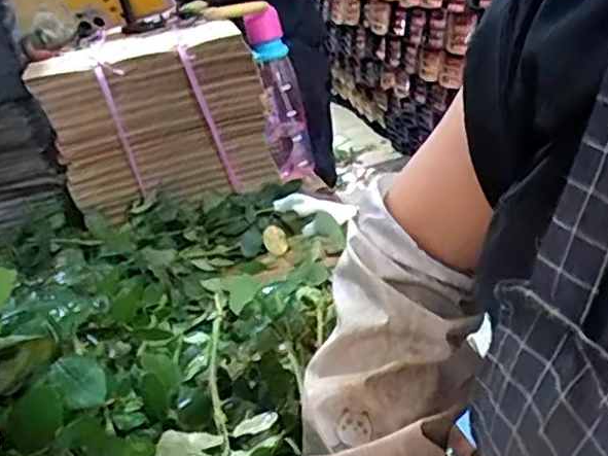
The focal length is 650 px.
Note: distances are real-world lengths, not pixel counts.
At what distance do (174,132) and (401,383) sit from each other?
0.640 m

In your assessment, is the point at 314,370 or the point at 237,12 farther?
the point at 237,12

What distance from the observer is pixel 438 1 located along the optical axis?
232.1 cm

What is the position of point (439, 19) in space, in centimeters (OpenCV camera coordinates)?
(49.0, -75.4, 233.1)

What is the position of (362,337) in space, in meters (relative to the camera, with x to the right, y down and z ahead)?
(0.034, 0.063, 0.377)

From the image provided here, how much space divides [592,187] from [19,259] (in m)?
0.791

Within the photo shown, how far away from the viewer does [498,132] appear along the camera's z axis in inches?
11.70

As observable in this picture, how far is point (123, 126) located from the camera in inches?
35.16

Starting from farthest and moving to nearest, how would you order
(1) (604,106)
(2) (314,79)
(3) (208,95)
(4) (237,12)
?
(2) (314,79)
(4) (237,12)
(3) (208,95)
(1) (604,106)

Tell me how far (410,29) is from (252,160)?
183.4cm

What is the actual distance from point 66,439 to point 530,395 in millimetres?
295

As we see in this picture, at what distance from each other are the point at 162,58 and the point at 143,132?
0.106m

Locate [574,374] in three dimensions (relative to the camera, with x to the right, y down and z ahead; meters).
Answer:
(0.095, 0.052, 0.224)

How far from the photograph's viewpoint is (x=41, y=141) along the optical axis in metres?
0.901

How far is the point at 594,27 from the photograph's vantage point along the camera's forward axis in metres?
0.231

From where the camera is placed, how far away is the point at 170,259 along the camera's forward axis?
910 mm

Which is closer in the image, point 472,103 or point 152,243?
point 472,103

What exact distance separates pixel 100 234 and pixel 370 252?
0.621m

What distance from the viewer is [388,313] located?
37.2 cm

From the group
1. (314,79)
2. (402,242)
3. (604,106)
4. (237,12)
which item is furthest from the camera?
(314,79)

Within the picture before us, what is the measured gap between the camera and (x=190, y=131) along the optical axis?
36.59 inches

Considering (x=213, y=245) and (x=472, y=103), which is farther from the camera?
(x=213, y=245)

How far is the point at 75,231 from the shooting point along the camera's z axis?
0.922 m
